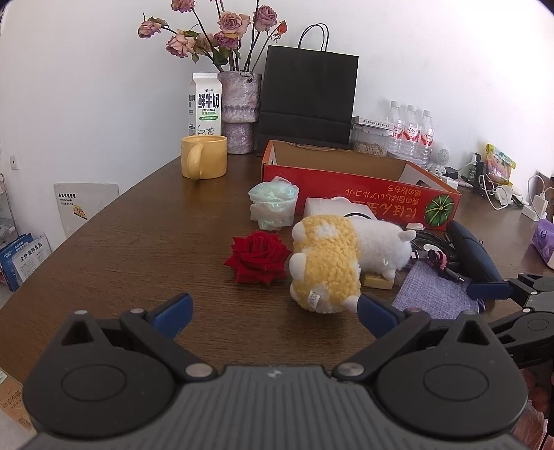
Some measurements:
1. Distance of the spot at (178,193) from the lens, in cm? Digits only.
41.7
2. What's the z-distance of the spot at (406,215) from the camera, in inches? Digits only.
14.3
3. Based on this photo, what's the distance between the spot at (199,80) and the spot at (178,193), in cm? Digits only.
35.7
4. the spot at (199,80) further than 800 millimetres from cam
no
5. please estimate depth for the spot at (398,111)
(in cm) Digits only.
69.9
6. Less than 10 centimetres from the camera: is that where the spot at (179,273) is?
no
